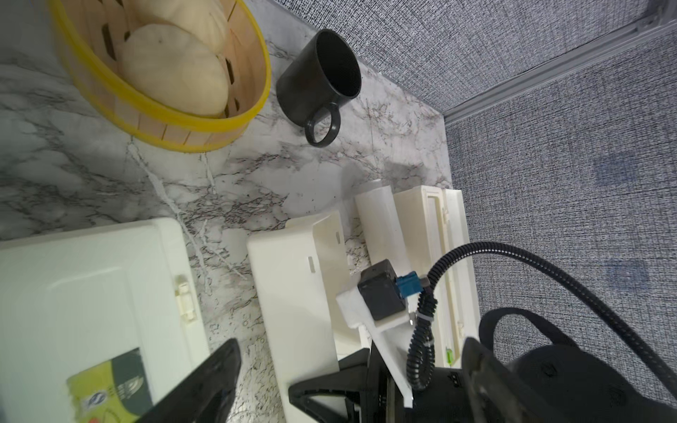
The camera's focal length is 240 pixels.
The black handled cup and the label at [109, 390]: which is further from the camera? black handled cup
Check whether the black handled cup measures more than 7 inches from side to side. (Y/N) N
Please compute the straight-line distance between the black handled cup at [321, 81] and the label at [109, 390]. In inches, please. 11.8
